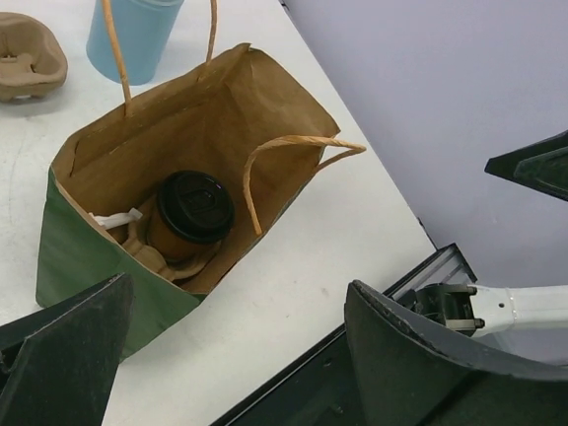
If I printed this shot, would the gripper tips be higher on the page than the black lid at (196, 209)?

No.

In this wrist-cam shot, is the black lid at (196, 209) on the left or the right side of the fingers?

Left.

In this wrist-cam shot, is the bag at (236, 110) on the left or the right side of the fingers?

Left.

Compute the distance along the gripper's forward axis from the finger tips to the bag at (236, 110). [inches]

Approximately 9.7 in.

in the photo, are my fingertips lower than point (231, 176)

Yes.

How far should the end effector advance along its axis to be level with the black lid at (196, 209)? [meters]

Approximately 0.196 m.

